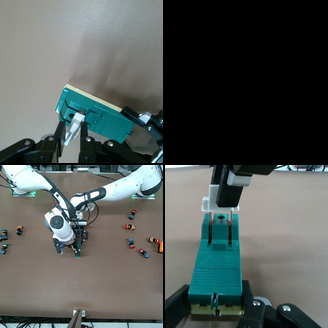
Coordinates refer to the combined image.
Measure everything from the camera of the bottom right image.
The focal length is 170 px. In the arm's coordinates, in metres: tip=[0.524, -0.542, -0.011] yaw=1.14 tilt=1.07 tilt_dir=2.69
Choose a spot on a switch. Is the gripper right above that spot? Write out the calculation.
Switch: at (216, 273)
Going straight down, the gripper lands at: (215, 290)
Offset right in the image ≈ 0.002 m
Offset up in the image ≈ -0.008 m, after correcting for the viewing angle (in raw pixels, the point is above the landing spot)
Image right, in the arm's axes = (cos(yaw), sin(yaw)) = (cos(1.14), sin(1.14)) = (0.418, 0.909)
Image up, in the arm's axes = (-sin(yaw), cos(yaw)) = (-0.909, 0.418)
Move = offset right × image right + offset up × image up = 0.002 × (0.418, 0.909) + (-0.008) × (-0.909, 0.418) = (0.008, -0.002) m
Target = tip + move = (0.524, -0.542) + (0.008, -0.002) = (0.532, -0.544) m
Distance to move = √(0.008² + (-0.002)²) = 0.008 m
Lined up (within 0.02 m)? 0.008 < 0.02, so yes
